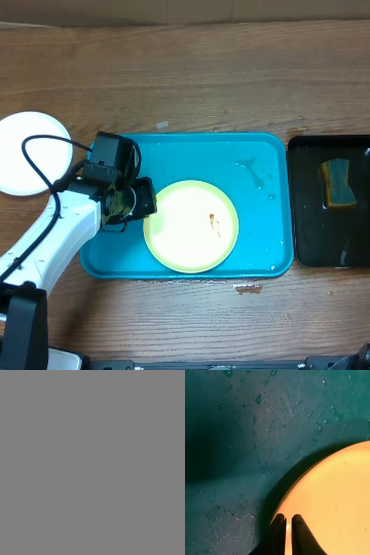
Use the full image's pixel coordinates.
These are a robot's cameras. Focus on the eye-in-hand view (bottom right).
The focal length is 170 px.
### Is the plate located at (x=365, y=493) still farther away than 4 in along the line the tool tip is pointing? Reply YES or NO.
NO

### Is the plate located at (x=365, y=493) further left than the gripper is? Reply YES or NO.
NO

